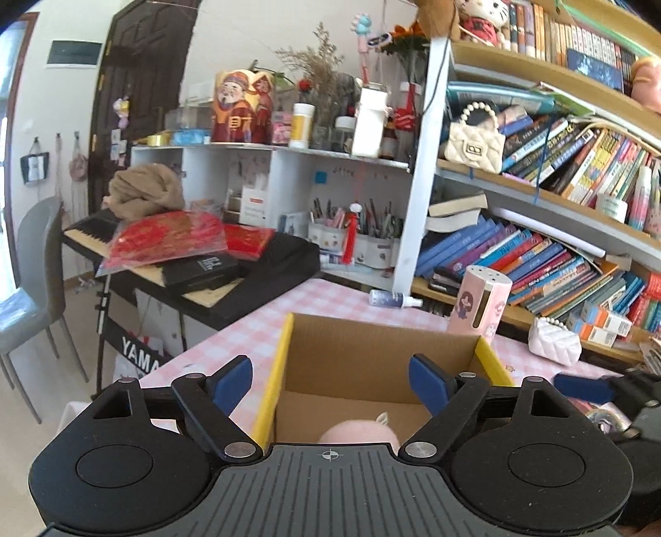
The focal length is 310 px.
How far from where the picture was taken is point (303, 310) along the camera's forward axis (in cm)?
58.4

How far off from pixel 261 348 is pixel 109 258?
501 mm

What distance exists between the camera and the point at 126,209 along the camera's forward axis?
81.9 centimetres

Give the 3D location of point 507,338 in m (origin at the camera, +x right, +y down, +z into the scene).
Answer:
(0.379, 0.114, 0.583)

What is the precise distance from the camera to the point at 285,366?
0.327 meters

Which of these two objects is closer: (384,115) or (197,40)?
(384,115)

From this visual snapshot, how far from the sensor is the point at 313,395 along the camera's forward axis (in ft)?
1.223

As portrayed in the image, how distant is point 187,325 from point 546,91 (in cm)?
131.7

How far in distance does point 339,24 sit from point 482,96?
0.591 meters

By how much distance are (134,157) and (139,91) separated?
0.647 meters

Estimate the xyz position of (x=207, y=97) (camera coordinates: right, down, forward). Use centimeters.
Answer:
(-52.4, -78.8, 104.5)

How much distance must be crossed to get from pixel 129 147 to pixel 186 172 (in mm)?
905

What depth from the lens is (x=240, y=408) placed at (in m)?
0.333

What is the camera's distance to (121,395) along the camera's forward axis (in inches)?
2.96

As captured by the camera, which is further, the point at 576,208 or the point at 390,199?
the point at 390,199

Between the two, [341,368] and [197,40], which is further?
[197,40]

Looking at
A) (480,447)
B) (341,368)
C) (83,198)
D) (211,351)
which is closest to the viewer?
(480,447)

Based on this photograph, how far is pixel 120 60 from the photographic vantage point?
1250 millimetres

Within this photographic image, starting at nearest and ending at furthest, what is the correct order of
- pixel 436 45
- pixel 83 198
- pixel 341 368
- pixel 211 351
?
pixel 341 368, pixel 211 351, pixel 436 45, pixel 83 198

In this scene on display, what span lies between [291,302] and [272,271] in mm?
82

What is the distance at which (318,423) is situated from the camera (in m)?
0.333

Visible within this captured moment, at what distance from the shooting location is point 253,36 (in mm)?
888

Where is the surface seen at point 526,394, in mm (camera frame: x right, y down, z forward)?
(58, 33, 76)
